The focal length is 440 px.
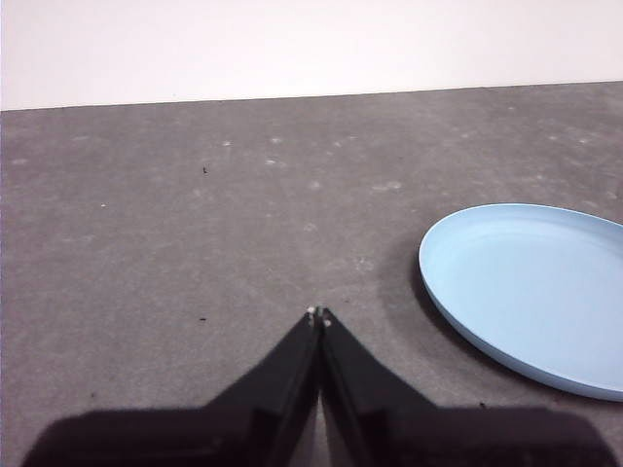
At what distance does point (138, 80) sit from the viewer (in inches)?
27.67

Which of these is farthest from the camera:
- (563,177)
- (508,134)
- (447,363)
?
(508,134)

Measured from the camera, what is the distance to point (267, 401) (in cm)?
8.0

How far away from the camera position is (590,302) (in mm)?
317

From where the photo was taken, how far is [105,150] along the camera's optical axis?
1.803 ft

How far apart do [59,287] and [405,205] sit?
31.0cm

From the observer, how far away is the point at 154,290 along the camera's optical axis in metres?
0.33

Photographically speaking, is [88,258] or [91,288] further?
[88,258]

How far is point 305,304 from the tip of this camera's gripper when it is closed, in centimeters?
18.6

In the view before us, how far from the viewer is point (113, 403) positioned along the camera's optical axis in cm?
24.6

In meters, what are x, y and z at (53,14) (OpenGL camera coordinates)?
(-0.381, 0.316, -0.634)

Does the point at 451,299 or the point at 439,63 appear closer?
the point at 451,299

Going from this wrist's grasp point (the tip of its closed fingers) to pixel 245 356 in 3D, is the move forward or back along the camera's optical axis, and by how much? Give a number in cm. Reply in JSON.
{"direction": "forward", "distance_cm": 14.3}

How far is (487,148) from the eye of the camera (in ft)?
1.90

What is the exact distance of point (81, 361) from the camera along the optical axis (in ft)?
0.89

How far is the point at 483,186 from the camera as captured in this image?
0.49m

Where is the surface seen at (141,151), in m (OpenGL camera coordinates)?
(-0.220, 0.104, -0.552)

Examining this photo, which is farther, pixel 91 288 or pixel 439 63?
pixel 439 63

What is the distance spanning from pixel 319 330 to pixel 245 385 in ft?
0.10

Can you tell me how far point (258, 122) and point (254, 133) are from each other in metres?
0.05

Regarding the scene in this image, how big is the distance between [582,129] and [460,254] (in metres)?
0.42

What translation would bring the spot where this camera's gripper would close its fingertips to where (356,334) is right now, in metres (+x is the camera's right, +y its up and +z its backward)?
(0.025, -0.039, -0.160)

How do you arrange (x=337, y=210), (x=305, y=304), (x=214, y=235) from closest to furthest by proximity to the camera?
(x=305, y=304) < (x=214, y=235) < (x=337, y=210)

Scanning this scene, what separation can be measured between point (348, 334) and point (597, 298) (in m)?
0.28

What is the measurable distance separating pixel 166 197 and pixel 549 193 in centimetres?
40.2

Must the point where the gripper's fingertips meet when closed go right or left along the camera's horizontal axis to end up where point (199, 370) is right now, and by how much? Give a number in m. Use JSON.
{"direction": "left", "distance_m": 0.072}

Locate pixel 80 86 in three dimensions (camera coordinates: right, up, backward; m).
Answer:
(-0.369, 0.230, -0.688)
